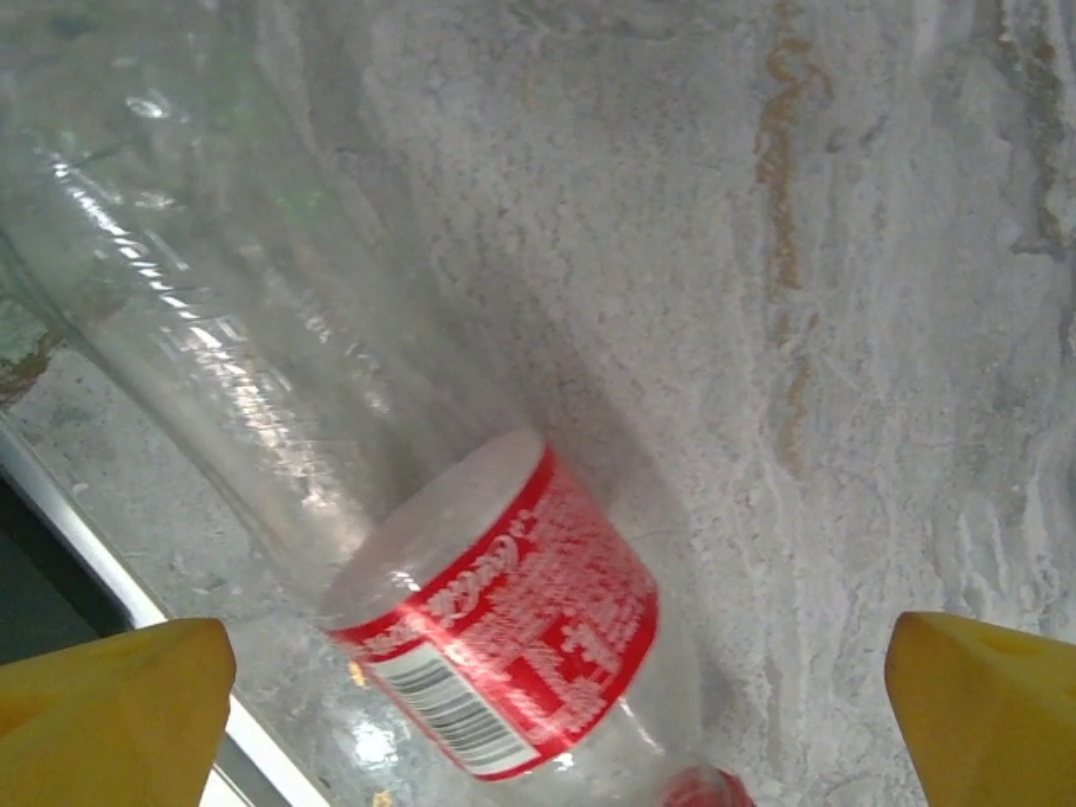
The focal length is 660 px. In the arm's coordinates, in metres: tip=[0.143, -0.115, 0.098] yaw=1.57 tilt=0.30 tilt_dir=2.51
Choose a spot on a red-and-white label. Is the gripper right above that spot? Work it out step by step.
Red-and-white label: pixel (525, 639)
Spot straight below the gripper: (525, 558)
Error right in the image ~ -0.001 m
Error up in the image ~ -0.015 m
Image right, in the arm's axes = (cos(yaw), sin(yaw)) = (cos(1.57), sin(1.57)) = (0.001, 1.000)
Image up, in the arm's axes = (-sin(yaw), cos(yaw)) = (-1.000, 0.001)
Move = error right * image right + error up * image up = -0.001 * (0.001, 1.000) + (-0.015) * (-1.000, 0.001) = (0.015, -0.001) m
Target = tip + move = (0.143, -0.115) + (0.015, -0.001) = (0.158, -0.116) m
Distance to move = sqrt(0.015**2 + (-0.001)**2) = 0.015 m
Lined up (within 0.02 m)? 0.015 < 0.02, so yes
